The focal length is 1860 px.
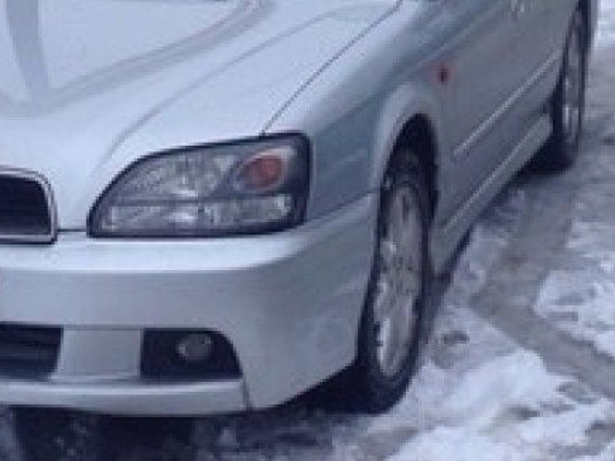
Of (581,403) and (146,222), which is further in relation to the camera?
(581,403)

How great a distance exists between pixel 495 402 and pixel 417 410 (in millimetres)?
212

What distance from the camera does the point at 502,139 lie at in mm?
6064

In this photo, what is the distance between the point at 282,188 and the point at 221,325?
34cm

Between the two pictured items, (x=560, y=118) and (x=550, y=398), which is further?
(x=560, y=118)

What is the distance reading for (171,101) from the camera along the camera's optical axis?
4185mm

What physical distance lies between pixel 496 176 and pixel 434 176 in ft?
3.26

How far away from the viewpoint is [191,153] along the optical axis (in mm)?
4044

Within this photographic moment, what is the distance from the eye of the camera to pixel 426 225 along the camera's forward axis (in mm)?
5055

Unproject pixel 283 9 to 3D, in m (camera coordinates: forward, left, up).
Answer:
(4.85, 0.06, 0.58)

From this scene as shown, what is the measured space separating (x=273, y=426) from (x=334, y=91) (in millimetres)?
910

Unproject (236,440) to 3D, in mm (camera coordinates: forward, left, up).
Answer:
(4610, 175, -518)

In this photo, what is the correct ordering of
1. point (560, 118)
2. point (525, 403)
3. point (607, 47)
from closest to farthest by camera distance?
point (525, 403), point (560, 118), point (607, 47)

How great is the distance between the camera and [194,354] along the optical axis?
4.07 meters

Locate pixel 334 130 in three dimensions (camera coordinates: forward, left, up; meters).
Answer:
(4.28, -0.06, 0.23)

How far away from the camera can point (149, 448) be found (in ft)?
14.9

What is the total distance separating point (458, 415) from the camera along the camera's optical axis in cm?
479

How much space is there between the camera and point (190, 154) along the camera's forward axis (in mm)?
4044

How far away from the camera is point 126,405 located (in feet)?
13.2

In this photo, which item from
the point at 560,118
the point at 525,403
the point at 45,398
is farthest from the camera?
the point at 560,118

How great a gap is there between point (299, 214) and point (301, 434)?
2.47ft

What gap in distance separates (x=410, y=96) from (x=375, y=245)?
1.51 feet

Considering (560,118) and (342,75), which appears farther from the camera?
(560,118)
